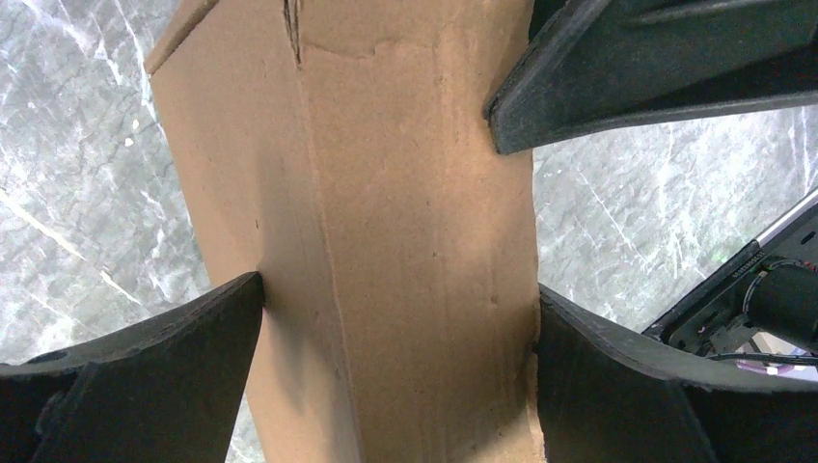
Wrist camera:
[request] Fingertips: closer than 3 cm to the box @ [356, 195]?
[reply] no
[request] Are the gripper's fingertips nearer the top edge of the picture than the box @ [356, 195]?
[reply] no
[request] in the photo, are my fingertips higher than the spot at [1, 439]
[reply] yes
